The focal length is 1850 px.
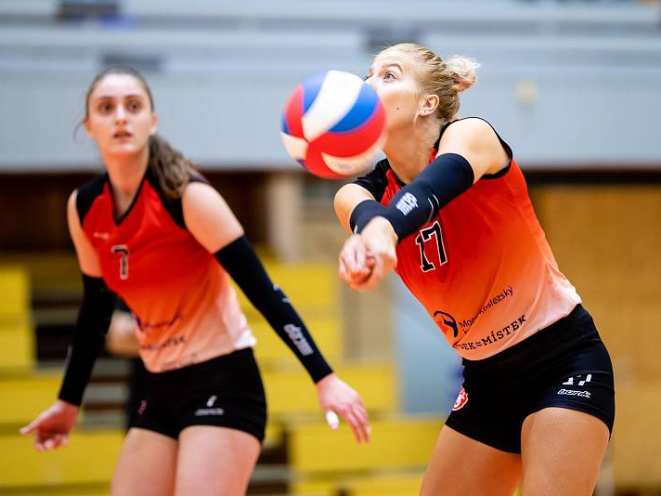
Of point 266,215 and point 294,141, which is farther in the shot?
point 266,215

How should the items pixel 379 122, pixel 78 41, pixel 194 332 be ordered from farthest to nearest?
pixel 78 41
pixel 194 332
pixel 379 122

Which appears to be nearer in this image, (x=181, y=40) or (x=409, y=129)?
(x=409, y=129)

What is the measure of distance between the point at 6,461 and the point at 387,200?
328 inches

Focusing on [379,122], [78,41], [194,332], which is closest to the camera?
[379,122]

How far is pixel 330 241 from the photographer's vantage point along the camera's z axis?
19.8m

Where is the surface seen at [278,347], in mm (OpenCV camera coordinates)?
(-417, 807, 14981)

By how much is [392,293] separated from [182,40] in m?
3.01

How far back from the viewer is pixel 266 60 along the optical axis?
15.6m

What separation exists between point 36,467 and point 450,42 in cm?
525

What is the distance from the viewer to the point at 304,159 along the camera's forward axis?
16.7 ft

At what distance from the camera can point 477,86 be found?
50.2 ft

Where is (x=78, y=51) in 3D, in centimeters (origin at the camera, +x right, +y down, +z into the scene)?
(-204, -159, 1499)

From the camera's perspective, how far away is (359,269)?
3989 mm

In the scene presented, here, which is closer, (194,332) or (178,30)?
(194,332)

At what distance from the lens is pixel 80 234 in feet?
22.2

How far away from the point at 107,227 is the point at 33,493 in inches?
282

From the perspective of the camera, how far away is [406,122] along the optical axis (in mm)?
5174

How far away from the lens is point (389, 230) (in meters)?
4.20

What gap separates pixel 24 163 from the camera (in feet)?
47.8

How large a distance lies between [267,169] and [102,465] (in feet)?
10.5

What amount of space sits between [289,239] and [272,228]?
0.18 m

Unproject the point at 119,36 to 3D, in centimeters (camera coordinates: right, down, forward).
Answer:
(-172, -172, 1503)
